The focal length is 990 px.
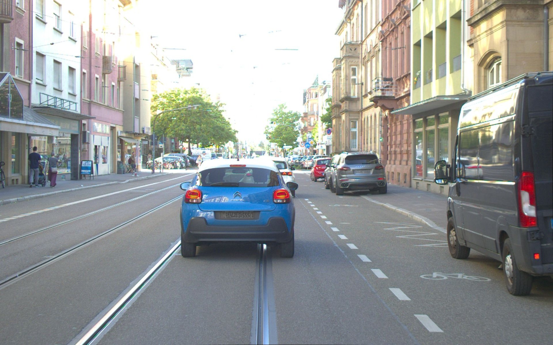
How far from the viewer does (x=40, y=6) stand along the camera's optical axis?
4725 cm

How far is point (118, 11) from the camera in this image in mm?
71171

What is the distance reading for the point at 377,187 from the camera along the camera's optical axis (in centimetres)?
3843

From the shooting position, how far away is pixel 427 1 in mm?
43661

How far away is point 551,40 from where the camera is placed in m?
23.2

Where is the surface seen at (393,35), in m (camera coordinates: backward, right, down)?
(-53.64, 6.43, -7.24)

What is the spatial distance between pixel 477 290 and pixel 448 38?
1073 inches

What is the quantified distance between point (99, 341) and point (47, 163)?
36.8 metres

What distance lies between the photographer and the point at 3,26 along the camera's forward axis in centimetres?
4224

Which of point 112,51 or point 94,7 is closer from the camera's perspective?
point 94,7

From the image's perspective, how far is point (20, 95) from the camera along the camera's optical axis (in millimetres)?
38455

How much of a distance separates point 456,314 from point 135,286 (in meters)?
3.87

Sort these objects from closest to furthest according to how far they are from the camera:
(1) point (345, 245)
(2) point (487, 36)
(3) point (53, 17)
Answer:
(1) point (345, 245) < (2) point (487, 36) < (3) point (53, 17)

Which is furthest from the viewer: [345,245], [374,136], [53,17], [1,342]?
[374,136]

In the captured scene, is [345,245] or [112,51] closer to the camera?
[345,245]

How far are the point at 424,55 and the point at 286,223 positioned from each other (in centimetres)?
3098

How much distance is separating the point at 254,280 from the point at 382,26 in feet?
170

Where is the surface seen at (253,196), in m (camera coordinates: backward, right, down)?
(-13.93, -0.31, 0.39)

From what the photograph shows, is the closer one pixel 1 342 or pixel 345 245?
pixel 1 342

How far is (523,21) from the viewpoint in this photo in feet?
76.3

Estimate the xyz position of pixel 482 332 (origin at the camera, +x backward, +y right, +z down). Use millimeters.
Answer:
(-8867, 1871, 1464)

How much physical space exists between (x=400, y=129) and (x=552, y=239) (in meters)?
42.4

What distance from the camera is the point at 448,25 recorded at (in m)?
37.4
